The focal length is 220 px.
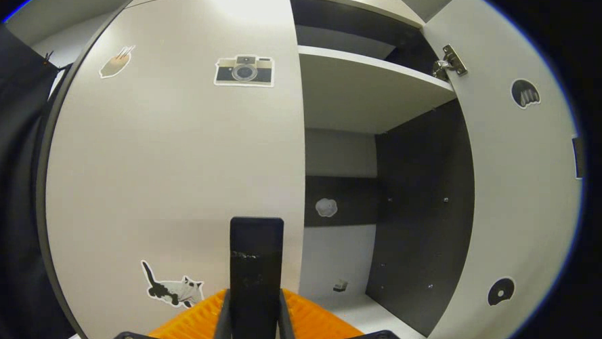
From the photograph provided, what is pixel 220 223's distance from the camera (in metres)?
0.144

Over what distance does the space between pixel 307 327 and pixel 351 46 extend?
1.599 ft

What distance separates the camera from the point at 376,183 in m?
0.502

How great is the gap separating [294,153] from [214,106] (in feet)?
0.252

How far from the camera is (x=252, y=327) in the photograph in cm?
9.7

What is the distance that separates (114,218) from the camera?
0.401 feet

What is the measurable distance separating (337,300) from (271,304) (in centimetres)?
43.5

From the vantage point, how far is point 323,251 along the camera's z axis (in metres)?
0.461

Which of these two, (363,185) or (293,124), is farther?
(363,185)

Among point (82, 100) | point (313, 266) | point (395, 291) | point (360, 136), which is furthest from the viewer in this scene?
point (360, 136)

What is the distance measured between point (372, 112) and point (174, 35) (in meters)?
0.337

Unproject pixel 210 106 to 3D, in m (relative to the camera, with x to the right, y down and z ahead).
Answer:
(-0.070, -0.059, 0.155)

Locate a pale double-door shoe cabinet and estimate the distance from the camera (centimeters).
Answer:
(177,160), 14.3 centimeters

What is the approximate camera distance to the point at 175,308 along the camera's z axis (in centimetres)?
12.3

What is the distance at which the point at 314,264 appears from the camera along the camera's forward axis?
45.3 centimetres

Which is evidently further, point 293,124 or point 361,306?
point 361,306

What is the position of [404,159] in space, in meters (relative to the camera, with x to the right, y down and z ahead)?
(0.209, -0.025, 0.401)

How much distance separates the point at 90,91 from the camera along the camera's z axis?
128 millimetres
